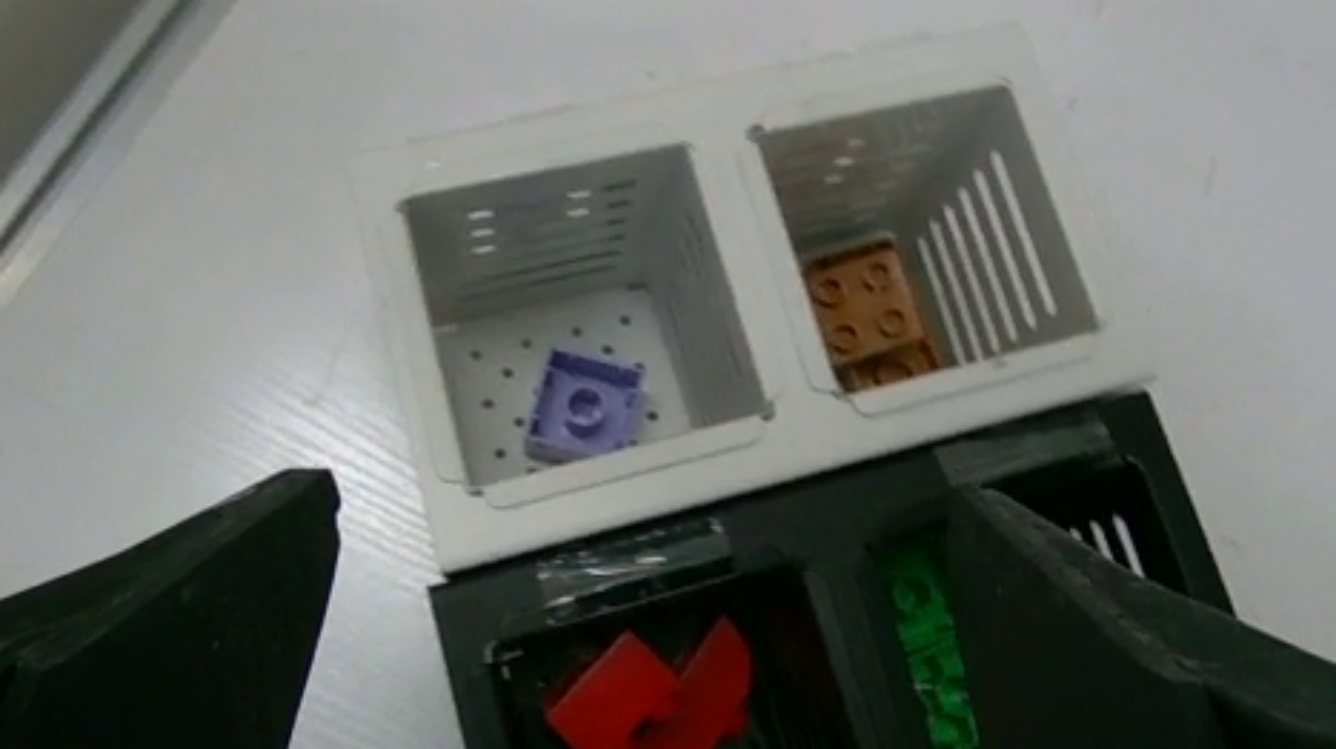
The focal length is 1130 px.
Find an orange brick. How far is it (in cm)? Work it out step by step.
Position in the image: (862, 298)
Opposite edges: (847, 253), (880, 353)
Size in pixels = sqrt((880 - 847)^2 + (353 - 253)^2) = 105 px
Physical size ≈ 3.5 cm
Depth = focal length * physical size / size in pixels = 1130 * 3.5 / 105 = 37.7 cm
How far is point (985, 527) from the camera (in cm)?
12.9
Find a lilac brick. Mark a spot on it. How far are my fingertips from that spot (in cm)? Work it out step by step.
Where the fingertips would meet: pixel (635, 504), depth ≈ 14.9 cm
Lilac brick: pixel (587, 398), depth ≈ 36.1 cm
Ahead = object depth - fingertip depth = 36.1 - 14.9 = 21.2 cm
Right of the fingertips ≈ -2.4 cm
Down from the fingertips ≈ -1.0 cm
Distance = sqrt(ahead^2 + right^2 + down^2) = sqrt(21.2^2 + (-2.4)^2 + (-1.0)^2) = 21.4 cm
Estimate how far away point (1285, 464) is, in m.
0.429
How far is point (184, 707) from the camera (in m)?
0.106
